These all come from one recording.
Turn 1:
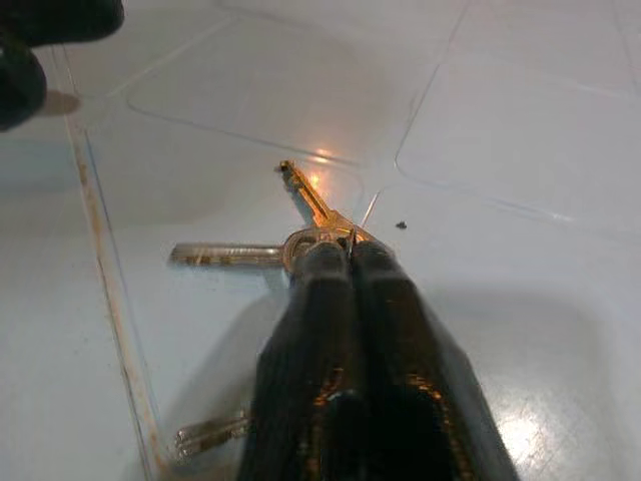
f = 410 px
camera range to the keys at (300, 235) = 0.124 m
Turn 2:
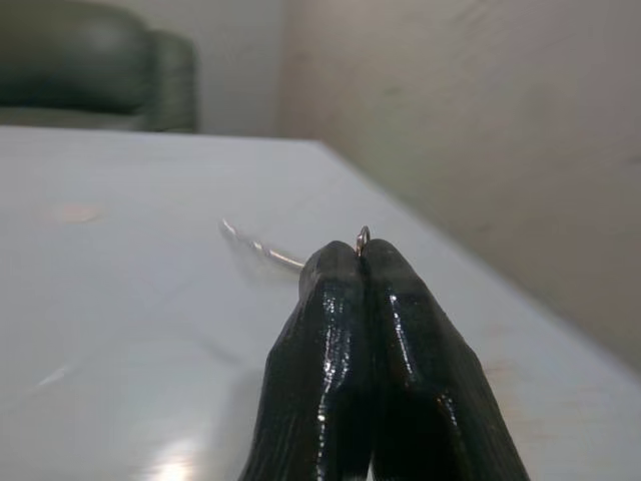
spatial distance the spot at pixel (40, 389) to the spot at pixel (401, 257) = 0.210 m
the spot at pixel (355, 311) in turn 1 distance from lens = 0.072 m
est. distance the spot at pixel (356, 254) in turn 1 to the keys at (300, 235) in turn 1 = 0.034 m
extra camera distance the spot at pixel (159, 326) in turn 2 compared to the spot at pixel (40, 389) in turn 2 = 0.053 m
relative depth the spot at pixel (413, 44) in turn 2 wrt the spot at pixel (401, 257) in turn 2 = 0.813 m
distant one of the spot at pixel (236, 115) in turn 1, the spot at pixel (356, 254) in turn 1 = the spot at pixel (236, 115) in turn 1
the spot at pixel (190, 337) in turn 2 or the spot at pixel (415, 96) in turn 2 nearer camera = the spot at pixel (190, 337) in turn 2
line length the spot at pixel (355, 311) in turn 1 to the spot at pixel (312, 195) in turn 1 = 0.067 m
